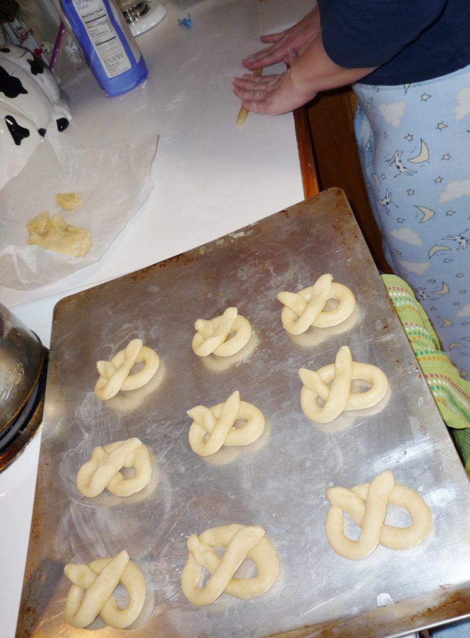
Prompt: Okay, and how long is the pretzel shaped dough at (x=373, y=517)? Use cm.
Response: 9.0 centimeters

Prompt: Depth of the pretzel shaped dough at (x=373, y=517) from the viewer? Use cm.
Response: 63.8 centimeters

